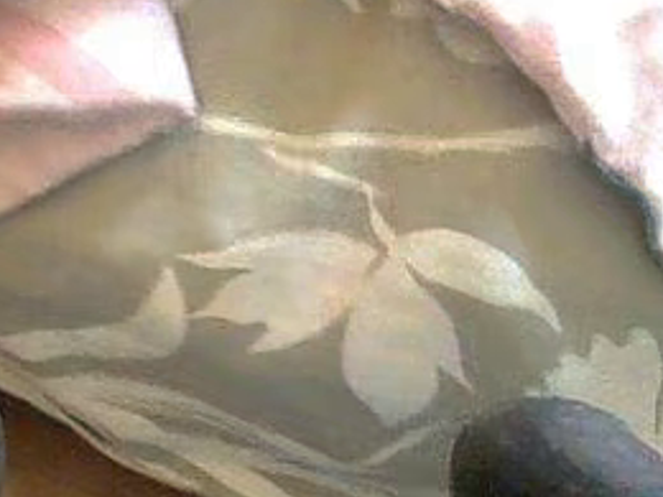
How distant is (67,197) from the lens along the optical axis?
26.1 cm

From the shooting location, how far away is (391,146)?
25.8cm

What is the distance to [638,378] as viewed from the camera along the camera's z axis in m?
0.273

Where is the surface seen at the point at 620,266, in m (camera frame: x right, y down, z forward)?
(0.068, 0.005, 0.262)

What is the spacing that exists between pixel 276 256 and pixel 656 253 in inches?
3.53

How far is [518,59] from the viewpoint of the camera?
242mm

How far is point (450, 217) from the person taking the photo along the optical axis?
262mm

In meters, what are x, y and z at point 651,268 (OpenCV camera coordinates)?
(0.075, 0.006, 0.261)

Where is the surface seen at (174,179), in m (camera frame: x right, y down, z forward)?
(-0.040, -0.017, 0.260)

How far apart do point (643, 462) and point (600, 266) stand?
183mm

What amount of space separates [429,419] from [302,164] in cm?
8.0

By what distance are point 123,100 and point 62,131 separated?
0.055ft

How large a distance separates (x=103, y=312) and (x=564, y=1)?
0.459 ft

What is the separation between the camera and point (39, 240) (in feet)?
0.875

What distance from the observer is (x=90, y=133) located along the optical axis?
0.802 feet

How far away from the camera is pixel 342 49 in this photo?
9.98 inches

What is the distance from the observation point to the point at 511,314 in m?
0.269
